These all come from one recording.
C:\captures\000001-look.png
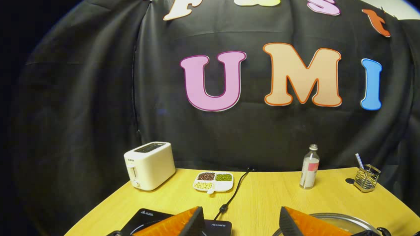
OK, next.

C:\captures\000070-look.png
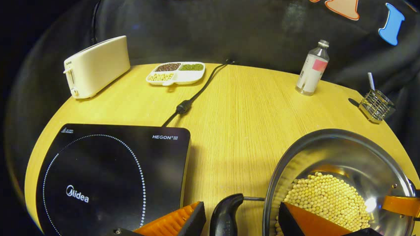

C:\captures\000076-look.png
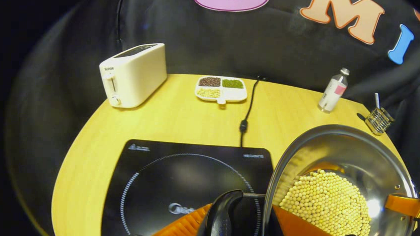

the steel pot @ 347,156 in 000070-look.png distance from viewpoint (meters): 0.17
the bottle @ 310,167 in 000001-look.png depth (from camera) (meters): 0.44
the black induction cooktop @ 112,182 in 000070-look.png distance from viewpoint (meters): 0.14
